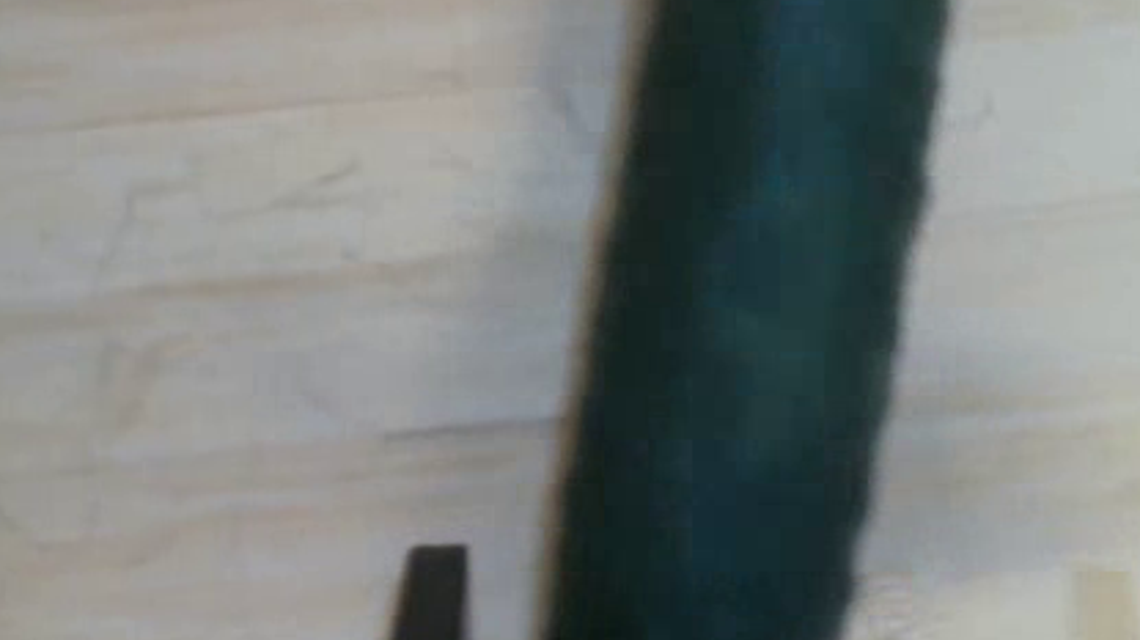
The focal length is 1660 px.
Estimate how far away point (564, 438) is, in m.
0.220
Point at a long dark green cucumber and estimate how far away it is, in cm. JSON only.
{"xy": [770, 196], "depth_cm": 22.1}
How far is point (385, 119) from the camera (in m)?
0.228
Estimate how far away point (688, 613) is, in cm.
21.3
